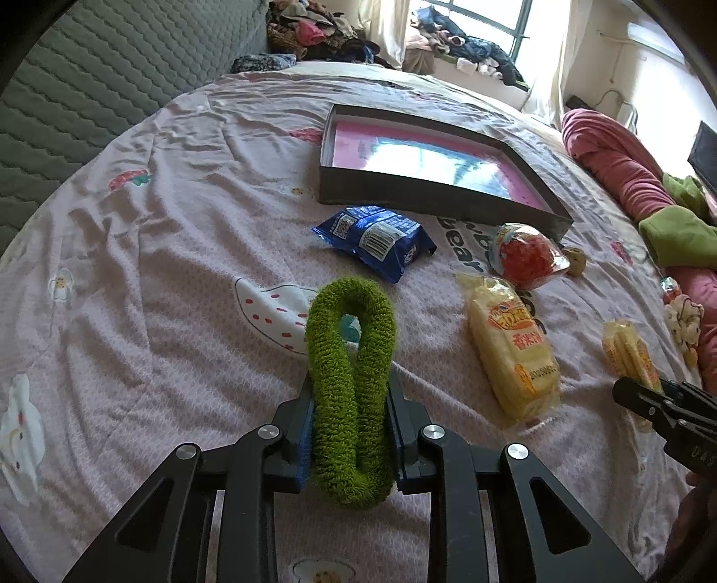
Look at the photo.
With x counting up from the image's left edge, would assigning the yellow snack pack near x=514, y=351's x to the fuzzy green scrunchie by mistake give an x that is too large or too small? Too large.
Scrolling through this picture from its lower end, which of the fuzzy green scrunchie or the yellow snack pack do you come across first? The fuzzy green scrunchie.
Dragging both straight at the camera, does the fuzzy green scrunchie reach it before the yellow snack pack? Yes.
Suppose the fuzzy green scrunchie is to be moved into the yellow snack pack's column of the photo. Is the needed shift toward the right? Yes.
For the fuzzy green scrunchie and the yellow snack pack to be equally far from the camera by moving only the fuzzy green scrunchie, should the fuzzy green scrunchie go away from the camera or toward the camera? Away from the camera.
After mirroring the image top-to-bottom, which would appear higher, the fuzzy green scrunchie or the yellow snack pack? The fuzzy green scrunchie.
